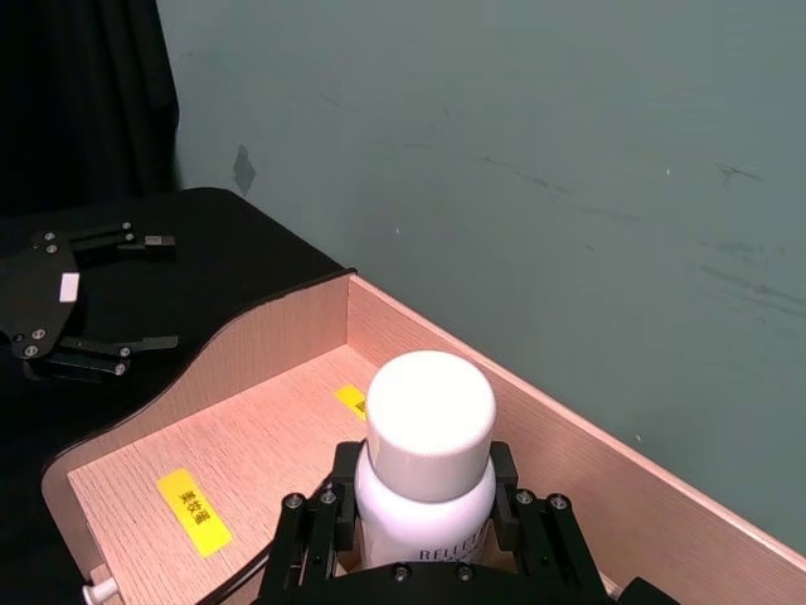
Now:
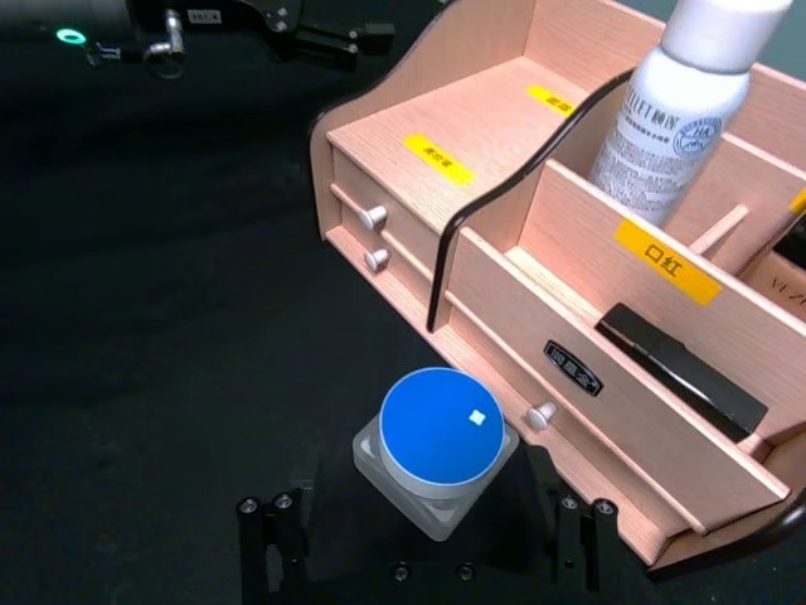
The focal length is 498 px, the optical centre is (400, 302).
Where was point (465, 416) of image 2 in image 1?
out of view
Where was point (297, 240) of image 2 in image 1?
[52, 584]
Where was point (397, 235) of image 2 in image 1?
out of view
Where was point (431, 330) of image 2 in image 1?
out of view
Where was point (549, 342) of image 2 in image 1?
out of view
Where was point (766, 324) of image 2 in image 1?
out of view
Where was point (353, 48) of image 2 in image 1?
[120, 369]
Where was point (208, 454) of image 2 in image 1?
out of view
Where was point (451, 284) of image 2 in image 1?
out of view
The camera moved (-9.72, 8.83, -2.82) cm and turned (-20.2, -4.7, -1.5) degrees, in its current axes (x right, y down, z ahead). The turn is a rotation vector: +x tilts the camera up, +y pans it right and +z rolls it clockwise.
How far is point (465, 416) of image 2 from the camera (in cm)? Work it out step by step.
In image 1: out of view, so can't triangulate
Estimated depth: about 21.4 cm
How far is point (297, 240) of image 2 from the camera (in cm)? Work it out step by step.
In image 1: (52, 584)
Lens distortion: small
With the camera's turn undone = (52, 584) rotated by (20.2, 4.7, 1.5) degrees = (140, 369)
Shift in x = 140 - 297 = -157 px
Pixels from centre = 140 - 400 = -260 px
Depth = (focal length * move right - pixels from centre * move ahead) / shift = (498 * (-9.72) - (-260) * (-2.82)) / (-157) = (-4840.56 - 733.2) / (-157) = -5573.76 / (-157) = 35.5 cm
